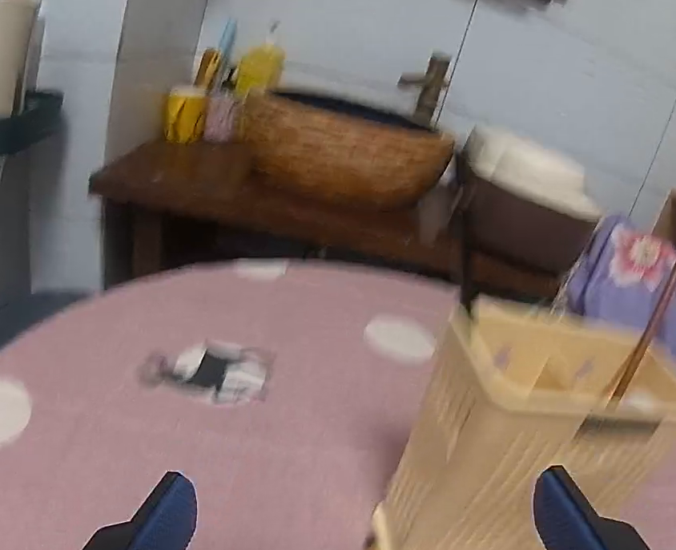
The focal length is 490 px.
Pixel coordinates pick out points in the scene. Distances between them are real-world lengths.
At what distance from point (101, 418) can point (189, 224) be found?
24.65 inches

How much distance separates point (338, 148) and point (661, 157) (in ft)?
3.139

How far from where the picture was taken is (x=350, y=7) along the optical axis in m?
1.007

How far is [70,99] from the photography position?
2.354 ft

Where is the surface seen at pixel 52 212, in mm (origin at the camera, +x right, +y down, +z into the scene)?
(-534, -133, 809)

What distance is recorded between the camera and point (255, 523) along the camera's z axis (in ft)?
0.863

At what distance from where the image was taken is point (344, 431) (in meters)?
0.353

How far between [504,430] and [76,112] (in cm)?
82.9

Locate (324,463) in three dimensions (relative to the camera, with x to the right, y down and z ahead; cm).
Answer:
(-1.0, 12.9, 32.0)

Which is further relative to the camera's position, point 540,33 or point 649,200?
point 649,200

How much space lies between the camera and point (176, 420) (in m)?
0.322

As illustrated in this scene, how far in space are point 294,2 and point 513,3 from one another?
19.64 inches

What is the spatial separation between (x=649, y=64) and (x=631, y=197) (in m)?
0.377

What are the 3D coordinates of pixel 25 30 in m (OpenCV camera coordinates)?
(-0.411, -0.336, 0.493)

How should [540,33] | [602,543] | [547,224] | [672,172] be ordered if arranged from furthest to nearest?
[672,172], [540,33], [547,224], [602,543]

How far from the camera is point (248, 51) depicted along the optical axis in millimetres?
1048

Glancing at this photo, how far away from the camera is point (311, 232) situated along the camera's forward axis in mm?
741

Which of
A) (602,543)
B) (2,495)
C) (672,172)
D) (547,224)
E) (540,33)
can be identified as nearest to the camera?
(602,543)

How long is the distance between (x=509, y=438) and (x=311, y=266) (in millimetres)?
417

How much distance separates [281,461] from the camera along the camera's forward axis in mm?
312

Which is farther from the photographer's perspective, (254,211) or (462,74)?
(462,74)

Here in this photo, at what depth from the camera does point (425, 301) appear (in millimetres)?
570

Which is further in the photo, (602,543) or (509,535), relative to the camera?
(509,535)
